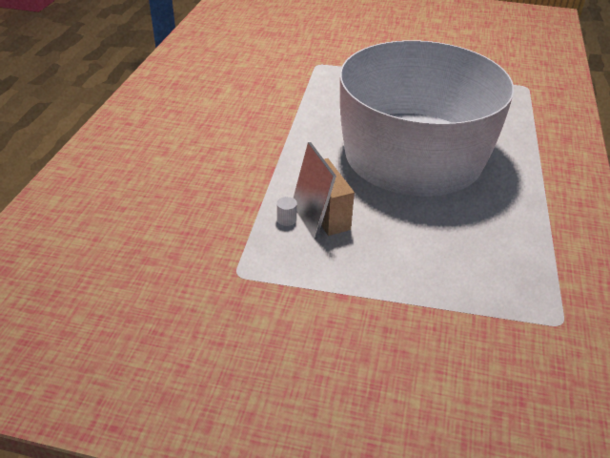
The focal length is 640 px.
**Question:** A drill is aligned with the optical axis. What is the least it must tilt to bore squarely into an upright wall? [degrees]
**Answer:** 41

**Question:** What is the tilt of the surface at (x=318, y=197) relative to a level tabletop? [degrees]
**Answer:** 77

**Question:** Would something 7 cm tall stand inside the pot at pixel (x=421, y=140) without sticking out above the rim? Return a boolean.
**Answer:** True

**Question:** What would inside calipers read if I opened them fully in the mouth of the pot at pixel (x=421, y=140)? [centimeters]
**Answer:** 23

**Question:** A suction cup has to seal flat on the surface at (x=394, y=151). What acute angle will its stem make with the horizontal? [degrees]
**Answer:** 6

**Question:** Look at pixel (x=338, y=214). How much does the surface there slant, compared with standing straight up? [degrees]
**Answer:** 0

